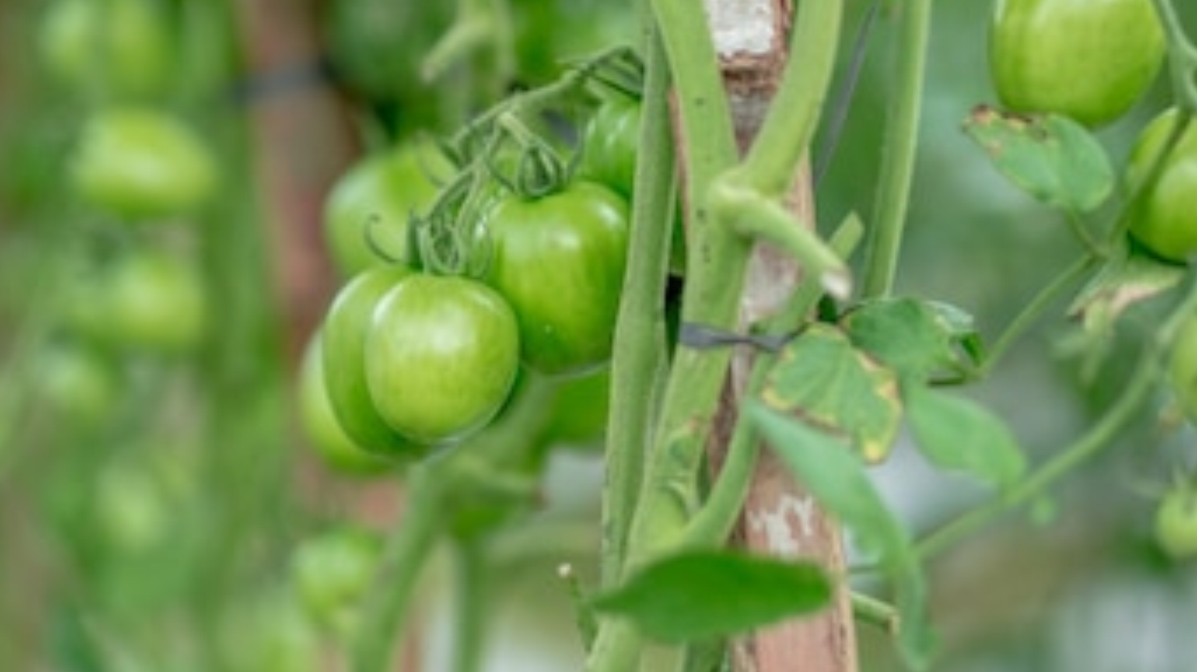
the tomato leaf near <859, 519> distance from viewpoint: 74.5 cm
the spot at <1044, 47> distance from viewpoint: 85.1 cm
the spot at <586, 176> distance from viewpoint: 90.3 cm
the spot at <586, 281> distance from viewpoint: 86.4 cm
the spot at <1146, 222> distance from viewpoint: 85.6 cm
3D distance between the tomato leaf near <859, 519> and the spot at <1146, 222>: 16.0 cm
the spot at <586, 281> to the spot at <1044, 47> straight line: 13.1 cm
